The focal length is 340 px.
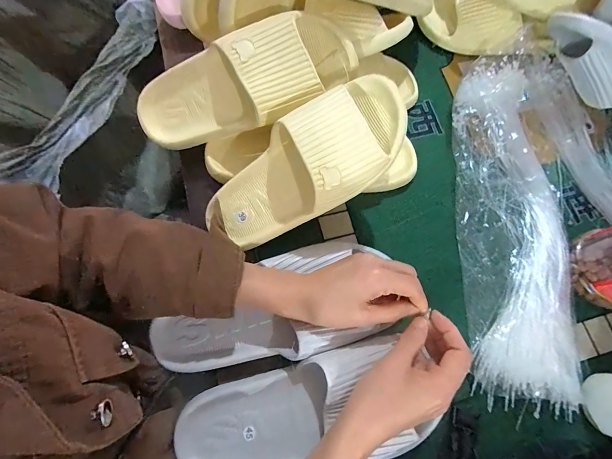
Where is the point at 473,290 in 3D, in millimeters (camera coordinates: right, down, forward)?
(203, 75, 408)

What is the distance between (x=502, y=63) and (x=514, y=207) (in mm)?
189

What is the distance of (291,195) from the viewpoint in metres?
0.360

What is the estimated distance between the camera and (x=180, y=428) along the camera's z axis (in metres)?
0.325

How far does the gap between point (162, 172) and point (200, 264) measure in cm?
39.8

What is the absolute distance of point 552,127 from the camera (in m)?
0.463

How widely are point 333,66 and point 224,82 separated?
0.123 meters

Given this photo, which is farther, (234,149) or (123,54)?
(123,54)

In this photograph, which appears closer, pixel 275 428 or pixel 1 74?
pixel 275 428

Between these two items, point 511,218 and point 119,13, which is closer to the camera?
point 511,218

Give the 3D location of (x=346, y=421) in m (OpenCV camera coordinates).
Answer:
(0.034, 0.159, 0.279)

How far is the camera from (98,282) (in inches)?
11.46

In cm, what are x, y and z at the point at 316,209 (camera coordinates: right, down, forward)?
(1.0, -2.0, 34.2)

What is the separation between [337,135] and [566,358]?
34.3 cm

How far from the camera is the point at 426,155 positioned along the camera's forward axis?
17.76 inches

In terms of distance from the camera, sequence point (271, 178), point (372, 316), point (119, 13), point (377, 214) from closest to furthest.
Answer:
point (372, 316)
point (271, 178)
point (377, 214)
point (119, 13)

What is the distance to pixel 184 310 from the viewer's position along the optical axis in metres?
0.314

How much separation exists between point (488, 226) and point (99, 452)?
447 millimetres

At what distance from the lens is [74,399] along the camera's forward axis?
0.213 m

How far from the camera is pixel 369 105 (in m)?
0.338

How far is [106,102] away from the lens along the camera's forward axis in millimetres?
490

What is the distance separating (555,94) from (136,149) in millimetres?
675

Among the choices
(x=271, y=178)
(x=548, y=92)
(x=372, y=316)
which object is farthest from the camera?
(x=548, y=92)
